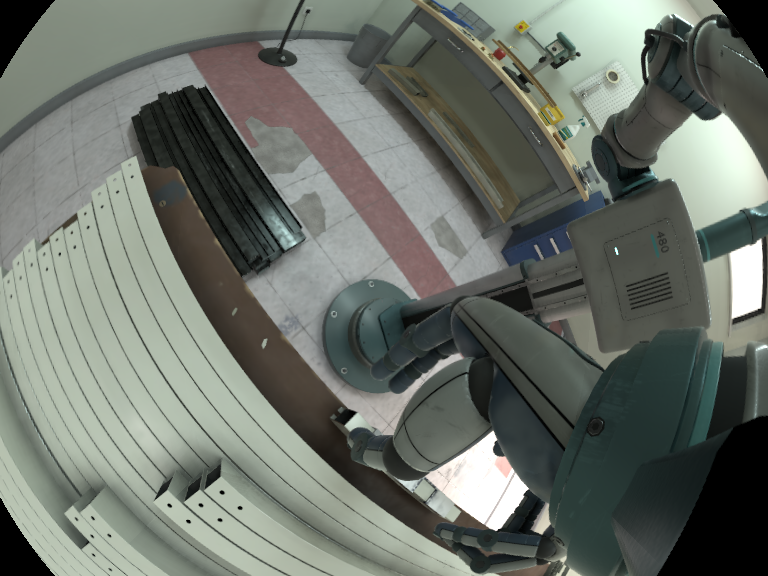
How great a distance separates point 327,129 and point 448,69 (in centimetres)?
136.4

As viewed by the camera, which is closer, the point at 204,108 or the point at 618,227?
the point at 618,227

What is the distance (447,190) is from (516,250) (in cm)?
74.5

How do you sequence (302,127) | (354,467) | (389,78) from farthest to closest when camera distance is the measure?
1. (389,78)
2. (302,127)
3. (354,467)

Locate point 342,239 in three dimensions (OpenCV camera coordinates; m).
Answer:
(-0.206, -0.241, 1.282)

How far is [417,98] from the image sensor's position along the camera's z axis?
165.9 cm

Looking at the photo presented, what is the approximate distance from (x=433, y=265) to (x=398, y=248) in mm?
261

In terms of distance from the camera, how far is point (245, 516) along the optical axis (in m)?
0.115

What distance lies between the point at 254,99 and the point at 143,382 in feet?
5.682

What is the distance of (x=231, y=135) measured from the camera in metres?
0.980

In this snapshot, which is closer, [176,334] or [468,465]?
[176,334]

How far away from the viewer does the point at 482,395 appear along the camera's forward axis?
7.1 centimetres

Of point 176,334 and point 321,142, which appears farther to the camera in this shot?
point 321,142

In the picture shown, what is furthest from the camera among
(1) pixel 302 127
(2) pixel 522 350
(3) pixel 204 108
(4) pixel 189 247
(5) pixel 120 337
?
(1) pixel 302 127

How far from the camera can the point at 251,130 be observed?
3.743ft

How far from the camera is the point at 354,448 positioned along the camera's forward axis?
0.395ft

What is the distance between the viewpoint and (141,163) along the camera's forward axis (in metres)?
0.778

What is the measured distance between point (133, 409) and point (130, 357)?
1.62 inches

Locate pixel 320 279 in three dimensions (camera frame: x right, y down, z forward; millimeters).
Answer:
(-287, -38, 1166)

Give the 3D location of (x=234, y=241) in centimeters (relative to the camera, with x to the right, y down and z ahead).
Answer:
(-58.1, -18.1, 90.1)

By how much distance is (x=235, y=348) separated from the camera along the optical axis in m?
0.216

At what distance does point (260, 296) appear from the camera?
3.287 ft

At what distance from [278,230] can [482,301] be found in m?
1.032
